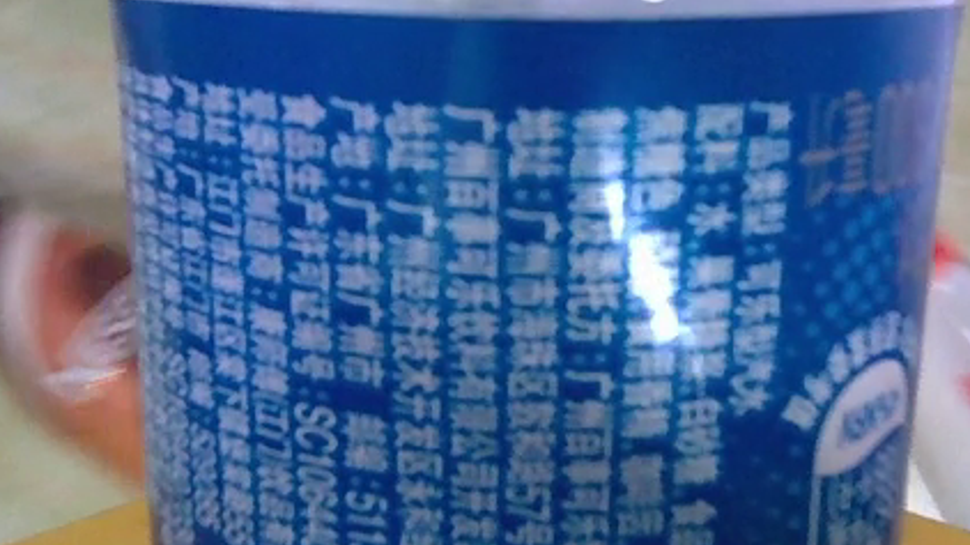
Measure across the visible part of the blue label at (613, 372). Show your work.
Actual size ≈ 4.8 cm
Edges: (146, 368), (914, 376)
Size in pixels = √((914 − 146)² + (376 − 368)²) = 768 px
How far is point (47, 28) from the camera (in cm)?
30.7
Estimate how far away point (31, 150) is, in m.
0.294
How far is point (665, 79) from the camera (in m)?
0.046
